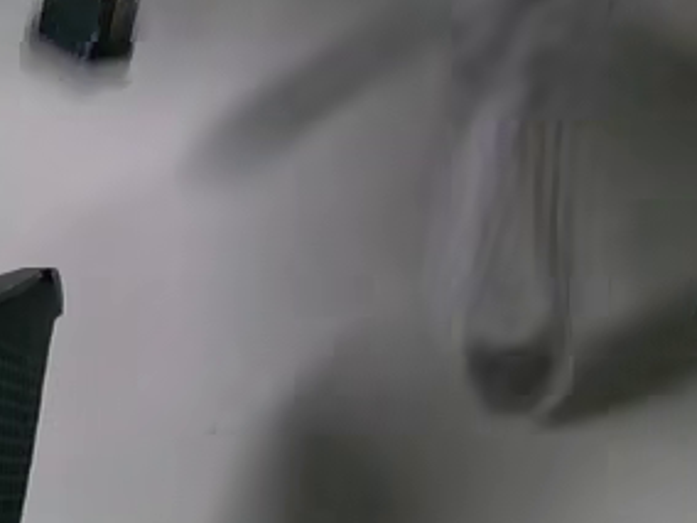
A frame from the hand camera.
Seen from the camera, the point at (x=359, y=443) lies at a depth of 134 millimeters.
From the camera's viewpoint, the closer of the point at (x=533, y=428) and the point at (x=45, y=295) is the point at (x=45, y=295).
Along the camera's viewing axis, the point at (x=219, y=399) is 139 millimeters out.
